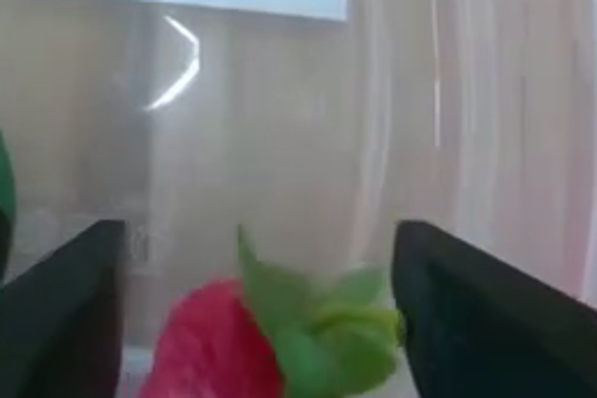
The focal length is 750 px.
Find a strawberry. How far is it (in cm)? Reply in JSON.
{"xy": [248, 385], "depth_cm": 11.2}
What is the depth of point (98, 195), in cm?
14.6
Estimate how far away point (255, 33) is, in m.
0.157
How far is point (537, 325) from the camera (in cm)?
7.3
